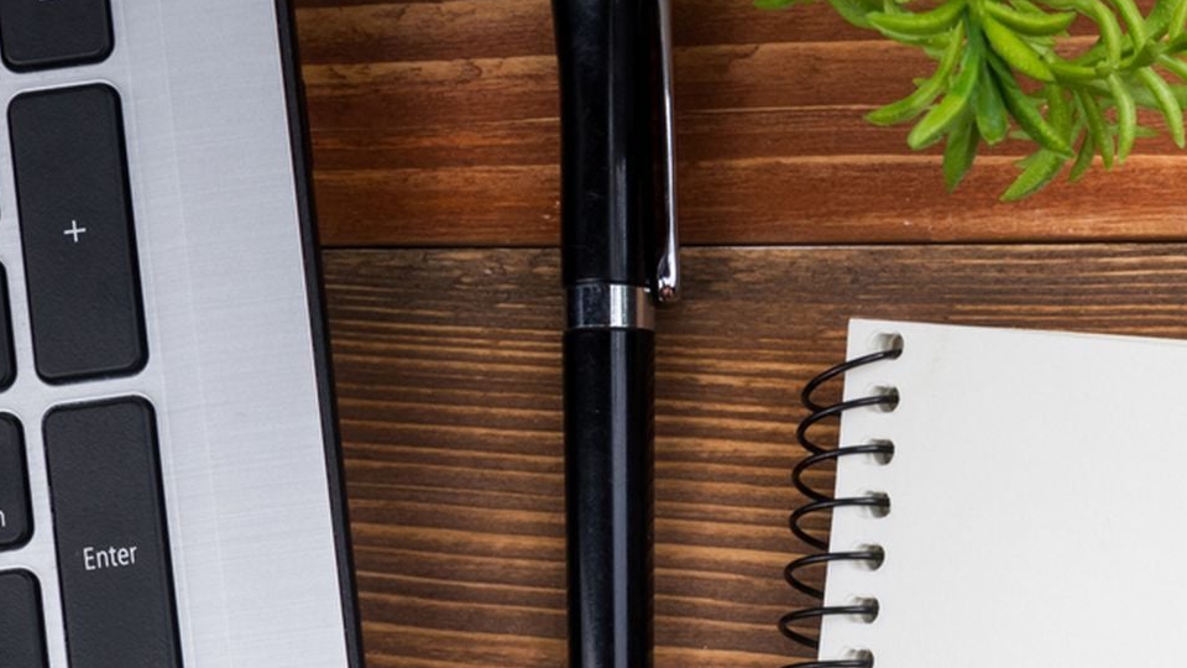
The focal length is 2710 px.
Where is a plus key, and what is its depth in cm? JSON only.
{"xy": [79, 234], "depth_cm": 30.0}
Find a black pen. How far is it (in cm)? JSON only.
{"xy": [606, 438], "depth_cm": 32.4}
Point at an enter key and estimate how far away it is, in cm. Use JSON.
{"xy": [113, 559], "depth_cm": 29.7}
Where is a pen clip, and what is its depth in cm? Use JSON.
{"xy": [667, 158], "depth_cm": 32.6}
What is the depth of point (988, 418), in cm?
32.5
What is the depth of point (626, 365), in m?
0.324
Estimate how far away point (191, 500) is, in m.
0.301
